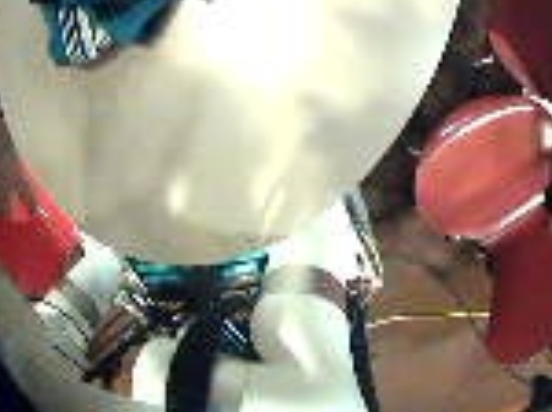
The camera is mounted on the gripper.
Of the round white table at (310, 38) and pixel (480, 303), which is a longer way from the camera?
pixel (480, 303)
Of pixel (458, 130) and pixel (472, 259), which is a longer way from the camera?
pixel (472, 259)
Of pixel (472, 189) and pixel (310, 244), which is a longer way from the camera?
pixel (472, 189)
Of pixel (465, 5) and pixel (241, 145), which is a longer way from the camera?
pixel (465, 5)
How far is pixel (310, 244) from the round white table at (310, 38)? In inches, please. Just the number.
9.2
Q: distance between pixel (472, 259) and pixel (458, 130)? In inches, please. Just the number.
37.6
